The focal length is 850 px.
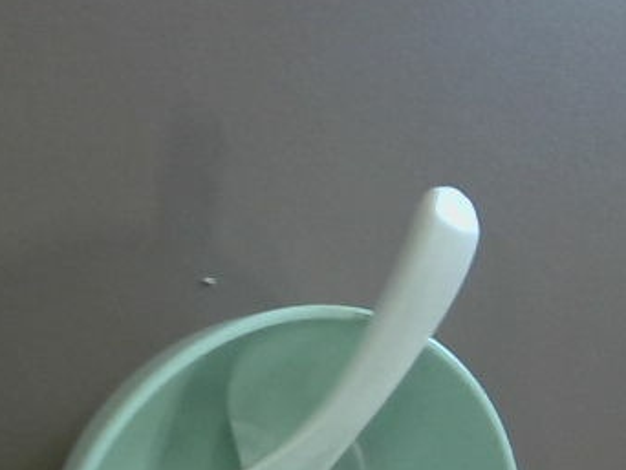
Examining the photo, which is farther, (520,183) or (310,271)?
(520,183)

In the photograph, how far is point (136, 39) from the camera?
23.6 centimetres

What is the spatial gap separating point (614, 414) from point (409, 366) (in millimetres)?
153

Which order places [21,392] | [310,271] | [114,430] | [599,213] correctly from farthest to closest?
1. [599,213]
2. [310,271]
3. [21,392]
4. [114,430]

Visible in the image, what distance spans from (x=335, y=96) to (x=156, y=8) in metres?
0.062

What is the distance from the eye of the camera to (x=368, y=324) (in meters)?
0.216

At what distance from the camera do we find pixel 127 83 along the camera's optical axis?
0.769 feet

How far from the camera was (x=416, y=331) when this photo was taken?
0.212 meters

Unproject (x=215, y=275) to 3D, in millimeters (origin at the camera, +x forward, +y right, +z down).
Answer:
(249, -29, 12)

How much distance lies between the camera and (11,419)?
21.9cm

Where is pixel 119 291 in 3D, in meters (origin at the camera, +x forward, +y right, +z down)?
(0.234, -0.054, 0.016)

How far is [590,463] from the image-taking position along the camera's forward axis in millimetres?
332

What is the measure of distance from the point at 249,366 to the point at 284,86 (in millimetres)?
84

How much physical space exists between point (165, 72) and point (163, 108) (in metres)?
0.010

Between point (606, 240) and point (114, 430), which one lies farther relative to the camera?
point (606, 240)

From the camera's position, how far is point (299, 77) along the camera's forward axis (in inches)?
10.32

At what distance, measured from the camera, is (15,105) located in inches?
8.62

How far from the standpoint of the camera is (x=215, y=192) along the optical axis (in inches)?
9.80

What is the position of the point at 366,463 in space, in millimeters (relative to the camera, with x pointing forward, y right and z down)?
(255, 16, 69)

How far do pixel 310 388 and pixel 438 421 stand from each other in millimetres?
36

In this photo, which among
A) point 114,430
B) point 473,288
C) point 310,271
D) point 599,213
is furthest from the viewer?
point 599,213

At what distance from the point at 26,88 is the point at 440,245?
0.113m
